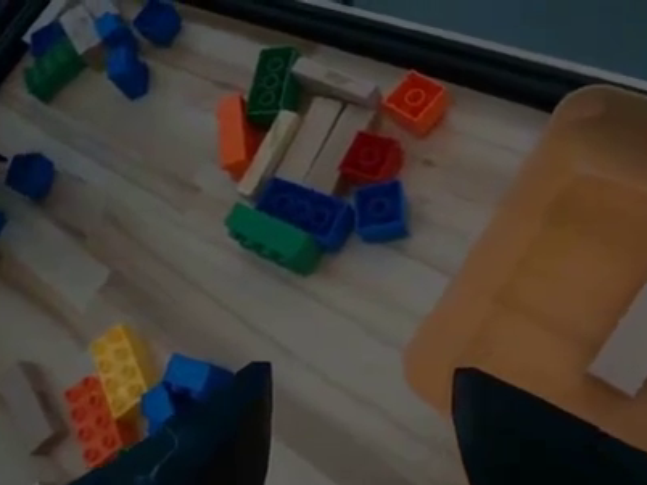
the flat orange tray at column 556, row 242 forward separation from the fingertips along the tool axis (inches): 8.3
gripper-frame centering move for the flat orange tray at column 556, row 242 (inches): 5.2 right; 1.0 down
